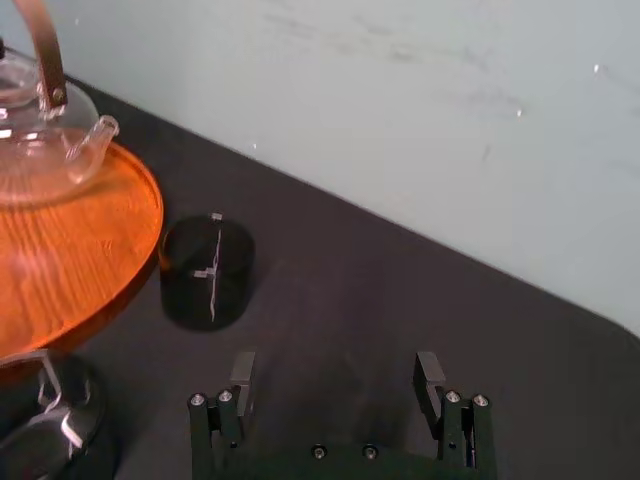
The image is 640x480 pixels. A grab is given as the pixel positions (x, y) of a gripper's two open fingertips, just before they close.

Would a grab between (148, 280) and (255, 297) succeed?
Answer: Yes

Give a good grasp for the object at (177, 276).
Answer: [[144, 270], [266, 274]]

